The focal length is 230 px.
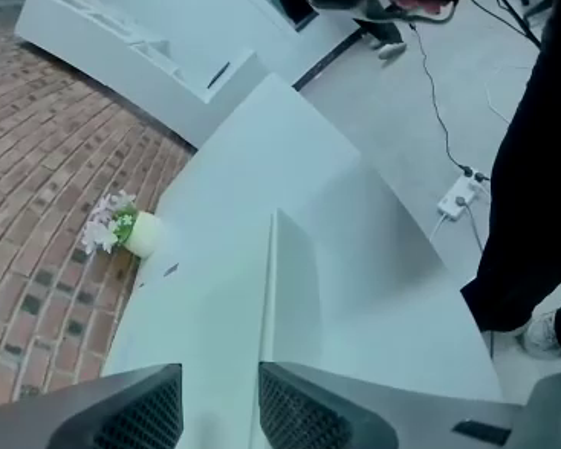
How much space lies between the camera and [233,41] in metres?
1.685

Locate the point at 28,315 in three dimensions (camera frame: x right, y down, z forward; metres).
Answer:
(-0.535, 0.189, 0.288)

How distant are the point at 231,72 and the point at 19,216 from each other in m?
1.171

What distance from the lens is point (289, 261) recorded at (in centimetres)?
16.1

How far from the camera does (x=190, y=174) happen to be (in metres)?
0.657

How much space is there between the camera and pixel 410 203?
936 millimetres

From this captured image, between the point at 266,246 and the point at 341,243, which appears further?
the point at 341,243

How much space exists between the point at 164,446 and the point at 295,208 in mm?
236

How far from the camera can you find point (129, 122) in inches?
39.32

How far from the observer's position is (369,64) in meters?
1.599

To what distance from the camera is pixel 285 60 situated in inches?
74.02

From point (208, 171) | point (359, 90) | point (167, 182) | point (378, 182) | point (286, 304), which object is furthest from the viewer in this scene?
point (359, 90)

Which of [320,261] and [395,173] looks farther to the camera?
[395,173]

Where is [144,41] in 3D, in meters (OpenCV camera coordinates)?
(-0.696, -1.063, 0.982)

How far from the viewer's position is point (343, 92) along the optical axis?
63.59 inches

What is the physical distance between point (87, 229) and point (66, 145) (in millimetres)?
456

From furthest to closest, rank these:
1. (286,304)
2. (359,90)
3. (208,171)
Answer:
(359,90) > (208,171) > (286,304)

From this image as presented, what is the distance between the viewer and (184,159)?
3.991 ft

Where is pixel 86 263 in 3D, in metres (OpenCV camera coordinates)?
(-0.518, 0.097, 0.477)

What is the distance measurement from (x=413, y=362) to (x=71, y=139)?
1092 mm

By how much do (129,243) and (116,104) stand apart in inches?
39.21

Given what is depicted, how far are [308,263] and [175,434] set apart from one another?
14.6 centimetres
